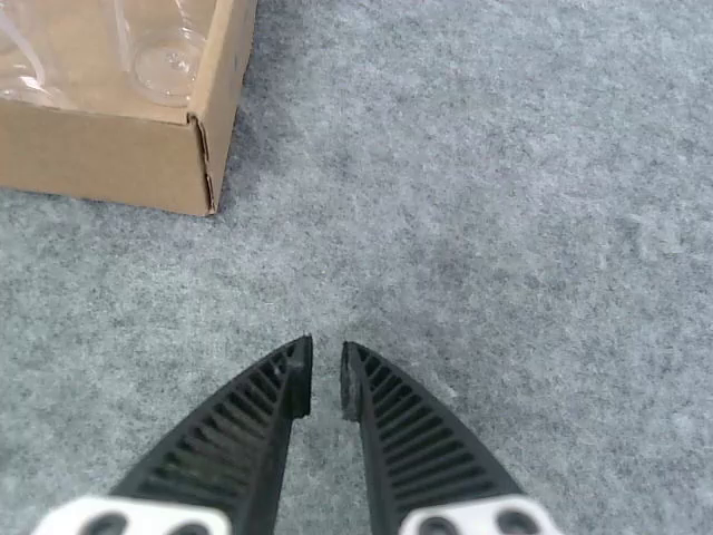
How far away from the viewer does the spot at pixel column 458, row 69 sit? approx. 230 millimeters
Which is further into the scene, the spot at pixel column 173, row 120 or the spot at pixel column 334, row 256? the spot at pixel column 334, row 256
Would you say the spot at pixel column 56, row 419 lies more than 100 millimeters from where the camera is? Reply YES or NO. YES
